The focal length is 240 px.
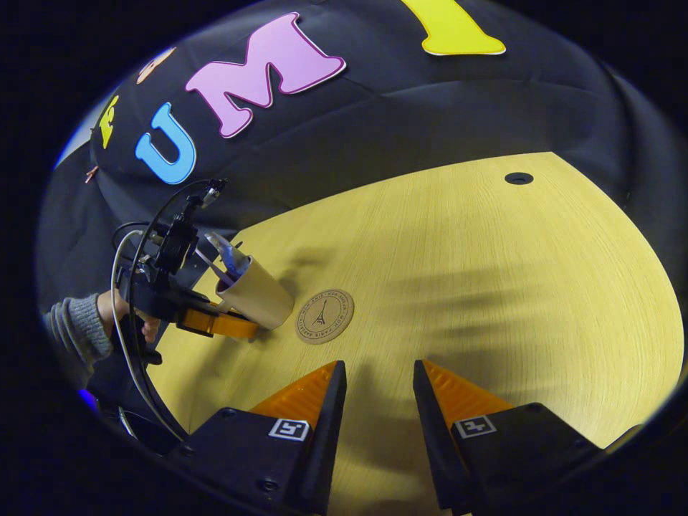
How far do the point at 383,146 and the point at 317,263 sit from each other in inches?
12.87

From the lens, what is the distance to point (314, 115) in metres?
0.410

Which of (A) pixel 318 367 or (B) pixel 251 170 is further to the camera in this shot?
(B) pixel 251 170

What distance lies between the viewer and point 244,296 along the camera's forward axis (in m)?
0.286

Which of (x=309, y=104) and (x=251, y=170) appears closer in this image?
(x=309, y=104)

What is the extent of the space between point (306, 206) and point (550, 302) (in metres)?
0.647

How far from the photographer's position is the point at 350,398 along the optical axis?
18.4cm

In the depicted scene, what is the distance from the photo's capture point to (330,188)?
60.6 centimetres

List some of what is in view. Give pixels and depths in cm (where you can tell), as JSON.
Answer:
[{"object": "grey sleeve", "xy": [77, 330]}, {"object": "yellow wooden desk", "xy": [489, 287], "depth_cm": 19.7}, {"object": "coaster", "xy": [325, 317], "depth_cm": 28.3}, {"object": "cup", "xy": [261, 297], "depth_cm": 30.3}]

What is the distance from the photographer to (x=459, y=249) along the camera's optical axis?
25.6 centimetres

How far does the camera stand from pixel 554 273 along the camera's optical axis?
0.159m

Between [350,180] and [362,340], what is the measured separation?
0.472 meters

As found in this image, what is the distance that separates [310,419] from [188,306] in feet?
0.774

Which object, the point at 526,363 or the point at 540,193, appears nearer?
the point at 526,363

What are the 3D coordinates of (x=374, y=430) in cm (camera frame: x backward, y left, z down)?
(-14.7, -2.0, 17.2)

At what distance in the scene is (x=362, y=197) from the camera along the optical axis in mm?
526

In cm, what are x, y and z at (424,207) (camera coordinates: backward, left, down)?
(-36.6, -13.5, -9.9)

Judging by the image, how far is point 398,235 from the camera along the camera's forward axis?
342 mm
